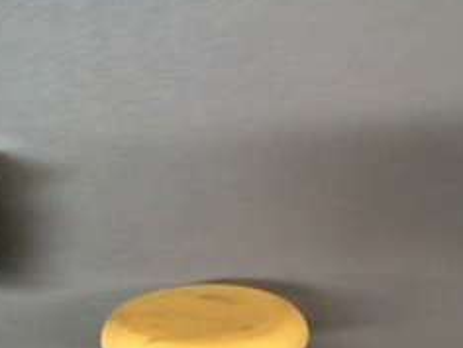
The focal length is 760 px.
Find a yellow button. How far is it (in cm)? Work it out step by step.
Location: (205, 341)
Edge pixels: (102, 342), (307, 342)
Span in the image = 307 - 102 = 205 px
Actual span ~ 3.9 cm
Distance = focal length * actual span / span in the image = 760 * 3.9 / 205 = 14.5 cm
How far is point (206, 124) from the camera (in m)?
0.167
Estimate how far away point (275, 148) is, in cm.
16.7
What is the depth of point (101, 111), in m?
0.169
